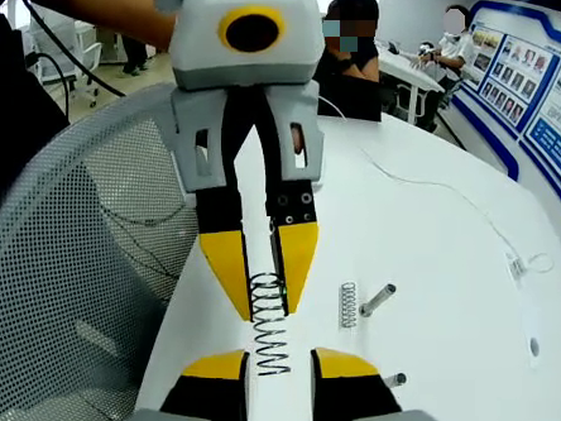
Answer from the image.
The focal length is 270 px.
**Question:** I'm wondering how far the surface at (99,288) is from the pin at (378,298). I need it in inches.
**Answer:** roughly 11 in

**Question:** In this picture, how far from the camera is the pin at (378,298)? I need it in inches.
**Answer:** roughly 10 in

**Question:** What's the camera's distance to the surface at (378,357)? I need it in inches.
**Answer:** roughly 9 in

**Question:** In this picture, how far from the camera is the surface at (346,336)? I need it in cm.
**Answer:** roughly 25 cm

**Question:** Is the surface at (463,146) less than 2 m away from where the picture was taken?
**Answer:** no

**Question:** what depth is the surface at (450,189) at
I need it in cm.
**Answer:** roughly 52 cm

